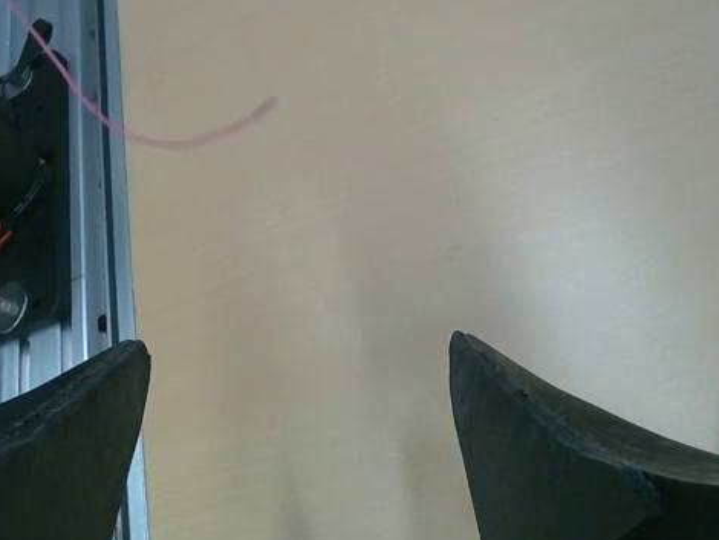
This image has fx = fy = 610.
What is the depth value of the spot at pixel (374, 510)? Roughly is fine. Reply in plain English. The camera is 231 millimeters from the spot at pixel (374, 510).
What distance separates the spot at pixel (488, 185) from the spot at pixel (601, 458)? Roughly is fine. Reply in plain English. I'd say 195 millimeters.
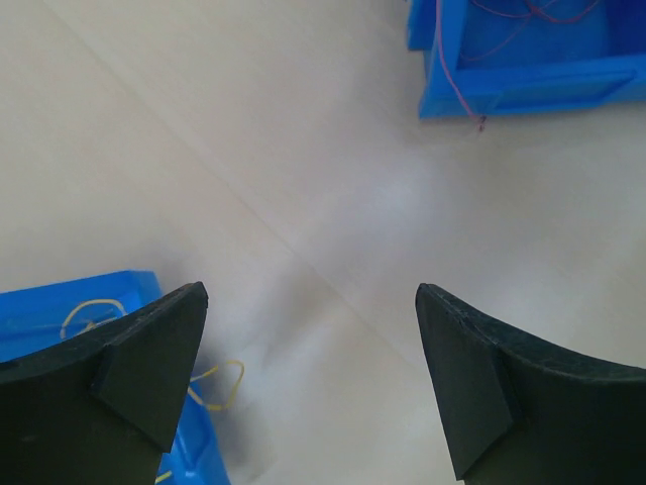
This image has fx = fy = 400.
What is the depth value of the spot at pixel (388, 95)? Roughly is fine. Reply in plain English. The camera is 278 millimeters from the spot at pixel (388, 95).
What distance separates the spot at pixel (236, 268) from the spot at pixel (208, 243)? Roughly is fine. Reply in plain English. I'd say 27 millimeters.
